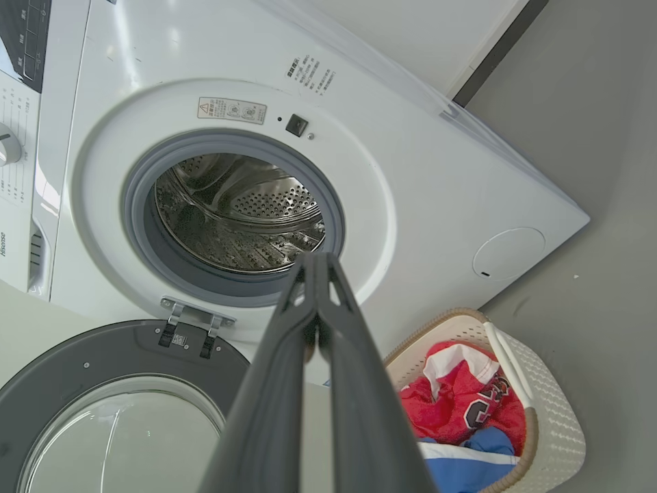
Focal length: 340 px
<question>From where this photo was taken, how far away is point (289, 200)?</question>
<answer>929 millimetres</answer>
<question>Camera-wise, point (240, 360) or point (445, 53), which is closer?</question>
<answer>point (240, 360)</answer>
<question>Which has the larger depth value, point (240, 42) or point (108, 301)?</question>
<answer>point (108, 301)</answer>
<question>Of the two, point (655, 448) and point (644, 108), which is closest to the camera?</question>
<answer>point (655, 448)</answer>
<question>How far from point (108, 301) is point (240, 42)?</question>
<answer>504 millimetres</answer>
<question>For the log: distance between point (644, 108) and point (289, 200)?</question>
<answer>731 millimetres</answer>
